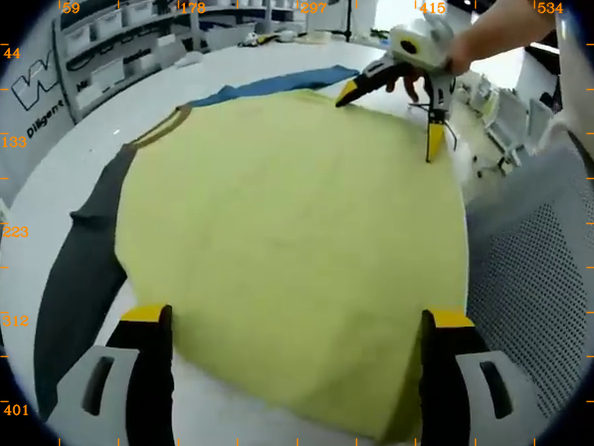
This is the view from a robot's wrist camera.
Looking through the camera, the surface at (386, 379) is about 9.2 cm away.
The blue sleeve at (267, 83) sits 35.8 cm from the camera.
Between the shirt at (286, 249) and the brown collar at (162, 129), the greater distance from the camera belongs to the brown collar.
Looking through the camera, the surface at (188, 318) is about 11.2 cm away.
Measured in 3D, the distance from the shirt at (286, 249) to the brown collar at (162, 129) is 27.1 cm.
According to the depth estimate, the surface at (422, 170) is 20.3 cm from the camera.
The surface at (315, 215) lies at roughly 16.2 cm from the camera.
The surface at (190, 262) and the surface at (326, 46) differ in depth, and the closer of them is the surface at (190, 262).
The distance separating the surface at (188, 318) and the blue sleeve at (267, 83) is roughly 42.2 cm.
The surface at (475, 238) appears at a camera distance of 15.6 cm.
